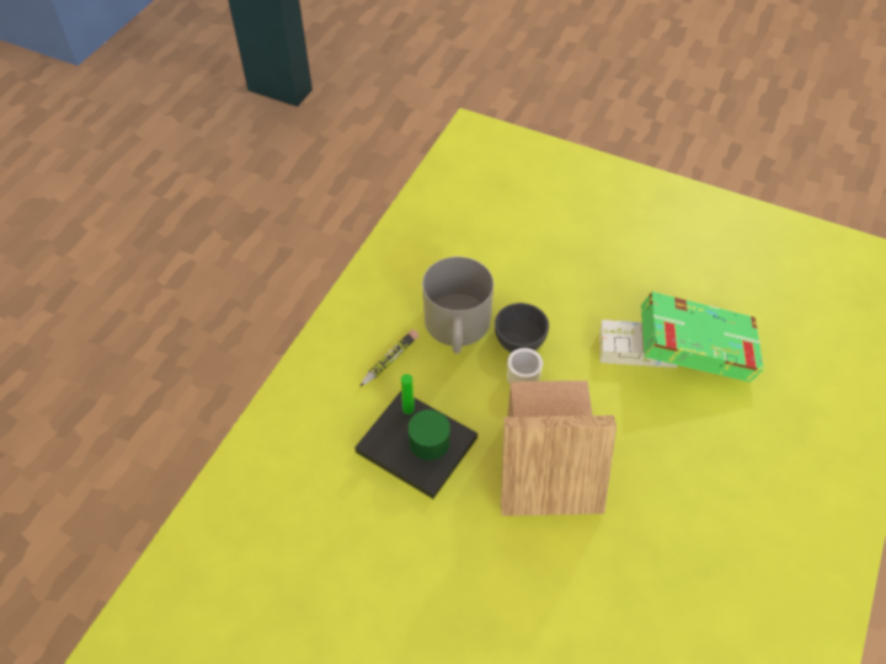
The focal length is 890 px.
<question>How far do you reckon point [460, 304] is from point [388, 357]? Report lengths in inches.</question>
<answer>4.4</answer>
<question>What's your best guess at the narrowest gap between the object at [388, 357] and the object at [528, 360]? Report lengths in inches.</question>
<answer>4.2</answer>
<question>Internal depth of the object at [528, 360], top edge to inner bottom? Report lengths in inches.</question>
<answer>1.1</answer>
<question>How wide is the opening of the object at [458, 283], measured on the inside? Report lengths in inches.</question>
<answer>2.9</answer>
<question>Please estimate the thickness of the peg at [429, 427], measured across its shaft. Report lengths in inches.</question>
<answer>1.6</answer>
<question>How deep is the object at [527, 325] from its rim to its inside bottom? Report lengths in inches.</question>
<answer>0.8</answer>
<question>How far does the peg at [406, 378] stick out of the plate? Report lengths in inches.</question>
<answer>2.2</answer>
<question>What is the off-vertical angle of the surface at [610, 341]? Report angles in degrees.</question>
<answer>90</answer>
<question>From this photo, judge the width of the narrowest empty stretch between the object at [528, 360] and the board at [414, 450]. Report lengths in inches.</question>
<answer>2.8</answer>
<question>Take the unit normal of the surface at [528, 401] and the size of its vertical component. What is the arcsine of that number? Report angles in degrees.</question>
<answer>90</answer>
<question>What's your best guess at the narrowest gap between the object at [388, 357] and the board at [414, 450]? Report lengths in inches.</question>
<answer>1.3</answer>
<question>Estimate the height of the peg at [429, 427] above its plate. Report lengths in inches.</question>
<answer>1.1</answer>
